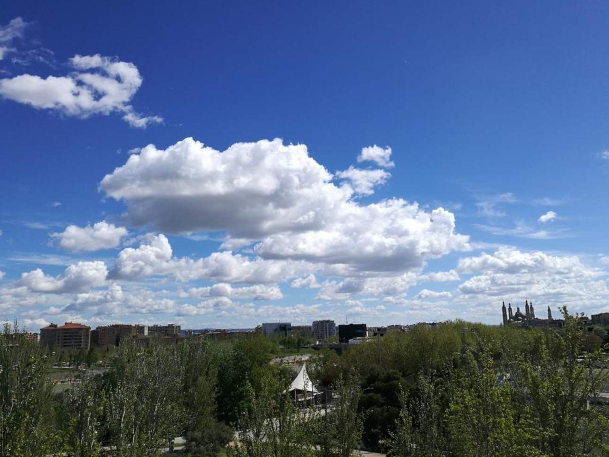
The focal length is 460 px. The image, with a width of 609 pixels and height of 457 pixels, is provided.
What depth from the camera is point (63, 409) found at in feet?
73.9

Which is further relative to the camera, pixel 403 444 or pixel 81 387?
pixel 81 387

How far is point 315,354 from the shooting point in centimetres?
6559

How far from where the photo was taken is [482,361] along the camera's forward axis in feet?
39.5

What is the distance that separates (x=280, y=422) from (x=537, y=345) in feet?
26.4

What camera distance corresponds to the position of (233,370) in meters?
38.4

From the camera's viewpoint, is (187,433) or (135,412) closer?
(135,412)

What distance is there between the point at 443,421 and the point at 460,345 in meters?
34.0

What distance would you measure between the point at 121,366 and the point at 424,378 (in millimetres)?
21795

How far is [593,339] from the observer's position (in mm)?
66284

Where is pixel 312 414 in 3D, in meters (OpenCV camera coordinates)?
(0.28, 6.78, 16.84)

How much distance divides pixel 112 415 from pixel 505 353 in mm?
13341

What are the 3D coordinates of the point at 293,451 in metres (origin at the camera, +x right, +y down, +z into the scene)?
(-0.30, 6.30, 13.00)

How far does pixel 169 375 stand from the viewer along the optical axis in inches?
994

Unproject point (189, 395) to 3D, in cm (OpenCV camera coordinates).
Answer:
(-795, 1162, 3191)

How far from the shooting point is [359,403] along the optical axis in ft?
99.7

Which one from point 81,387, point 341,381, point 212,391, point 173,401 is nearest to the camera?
point 81,387

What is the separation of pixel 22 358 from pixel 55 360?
27.4 feet

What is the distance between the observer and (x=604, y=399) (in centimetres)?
1819

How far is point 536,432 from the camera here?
10.3 metres

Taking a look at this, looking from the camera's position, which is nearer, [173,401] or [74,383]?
[74,383]

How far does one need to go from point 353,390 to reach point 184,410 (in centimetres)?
1093

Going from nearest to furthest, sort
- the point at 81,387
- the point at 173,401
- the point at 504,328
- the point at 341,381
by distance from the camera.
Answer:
the point at 81,387
the point at 341,381
the point at 173,401
the point at 504,328
